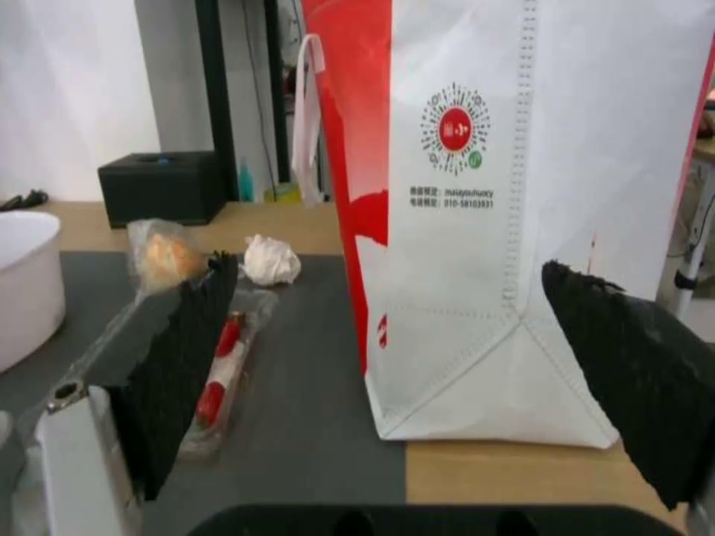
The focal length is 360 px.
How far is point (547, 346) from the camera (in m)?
0.274
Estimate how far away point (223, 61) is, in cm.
93.7
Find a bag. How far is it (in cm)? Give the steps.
Pixel: (462, 224)
Edge pixels: (340, 224), (672, 224)
Span in the image = 672 - 340 = 332 px
Real span ≈ 25.2 cm
Distance = focal length * real span / span in the image = 360 * 25.2 / 332 = 27.3 cm
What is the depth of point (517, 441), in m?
0.325
